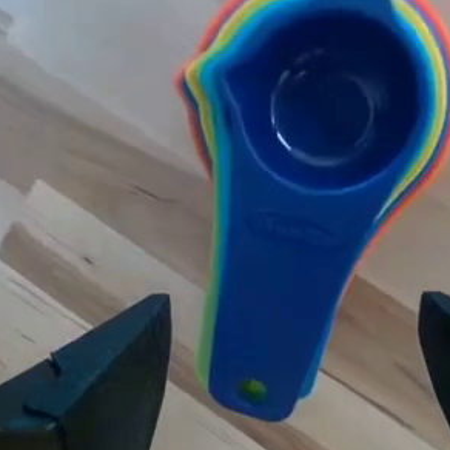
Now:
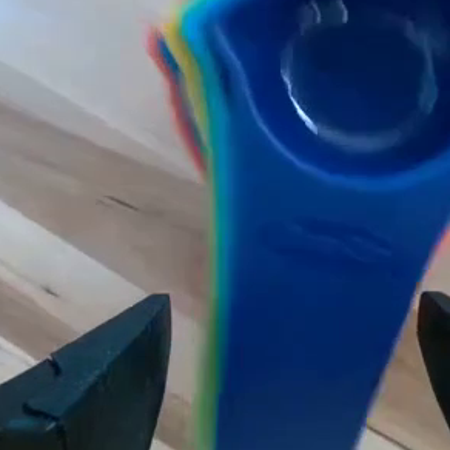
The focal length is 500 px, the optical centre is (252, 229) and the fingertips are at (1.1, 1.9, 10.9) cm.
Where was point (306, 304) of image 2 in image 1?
[274, 272]
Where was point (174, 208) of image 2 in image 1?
[187, 198]
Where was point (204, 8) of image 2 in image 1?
[214, 64]
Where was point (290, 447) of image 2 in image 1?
[262, 374]
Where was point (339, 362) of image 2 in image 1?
[296, 313]
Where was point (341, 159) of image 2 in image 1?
[307, 174]
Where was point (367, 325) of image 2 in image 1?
[315, 287]
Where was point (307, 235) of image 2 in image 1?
[280, 226]
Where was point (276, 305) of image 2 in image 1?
[254, 272]
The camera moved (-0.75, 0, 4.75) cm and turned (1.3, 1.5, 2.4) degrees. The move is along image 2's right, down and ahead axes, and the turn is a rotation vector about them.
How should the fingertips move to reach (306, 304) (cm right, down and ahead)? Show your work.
Same point in image 1: (274, 272)
Lens distortion: small
Without the rotation = (274, 272) rotated by (-1.3, -1.5, -2.4) degrees = (263, 283)
Parallax in x = 263 - 306 = -43 px
Pixels from centre = 263 - 252 = 11 px
Depth = (focal length * move right - pixels from centre * move ahead) / parallax = (500 * (-0.75) - 11 * 4.75) / (-43) = (-375 - 52.25) / (-43) = -427.25 / (-43) = 9.9 cm
Right of the camera = (x - centre x) * depth / focal length = (306 - 252) * 9.9 / 500 = 1.1 cm
Down from the camera = (y - centre y) * depth / focal length = (304 - 229) * 9.9 / 500 = 1.5 cm
From the fingertips = (right, down, depth) - fingertips = (1.1, 1.5, 9.9) - (1.1, 1.9, 10.9) = (0.0, -0.4, -1.0) cm
Between the fingers? yes
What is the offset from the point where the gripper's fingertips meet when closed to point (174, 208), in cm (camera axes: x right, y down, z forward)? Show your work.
Same point in image 1: (187, 198)
Lens distortion: small
Without the rotation = (187, 198) rotated by (-1.3, -1.5, -2.4) degrees = (173, 212)
Parallax in y = 212 - 208 = 4 px, too small to triangulate
Estimated depth ~ 17.5 cm
Right of the camera = (x - centre x) * depth / focal length = (174 - 252) * 17.5 / 500 = -2.7 cm
Down from the camera = (y - centre y) * depth / focal length = (208 - 229) * 17.5 / 500 = -0.7 cm
From the fingertips = (right, down, depth) - fingertips = (-2.7, -0.7, 17.5) - (1.1, 1.9, 10.9) = (-3.8, -2.6, 6.6) cm
Between the fingers? no
